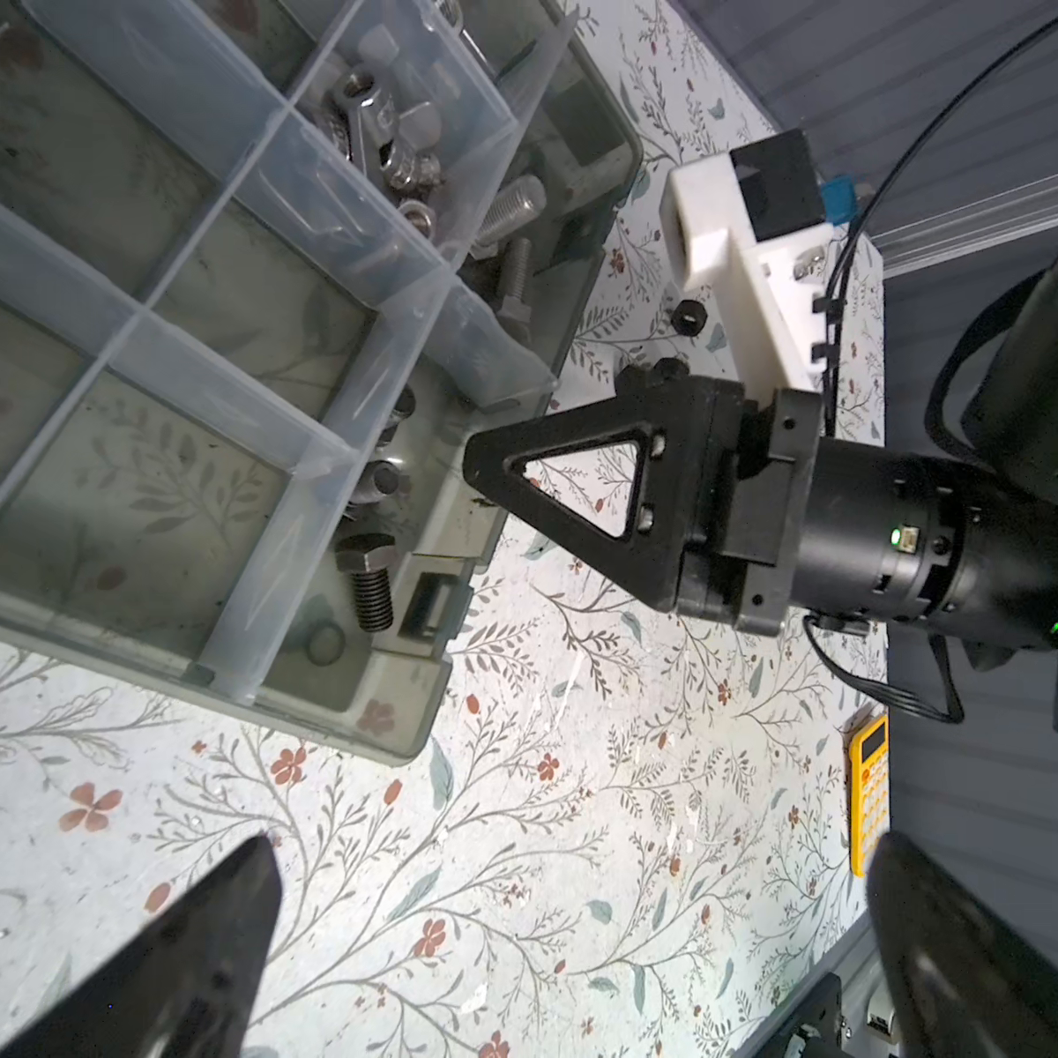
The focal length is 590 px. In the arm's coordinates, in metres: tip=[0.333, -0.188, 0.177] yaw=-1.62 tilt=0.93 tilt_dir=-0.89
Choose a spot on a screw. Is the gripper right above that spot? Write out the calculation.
Screw: pixel (369, 548)
Where the gripper would land: (233, 720)
Error right in the image: about 0.036 m
Error up in the image: about 0.057 m
Image right, in the arm's axes = (cos(yaw), sin(yaw)) = (cos(-1.62), sin(-1.62)) = (-0.049, -0.999)
Image up, in the arm's axes = (-sin(yaw), cos(yaw)) = (0.999, -0.049)
Move = error right * image right + error up * image up = 0.036 * (-0.049, -0.999) + 0.057 * (0.999, -0.049) = (0.055, -0.039) m
Target = tip + move = (0.333, -0.188) + (0.055, -0.039) = (0.388, -0.227) m
Distance to move = sqrt(0.055^2 + (-0.039)^2) = 0.067 m
Lined up (within 0.02 m)? 0.067 >= 0.02, so no
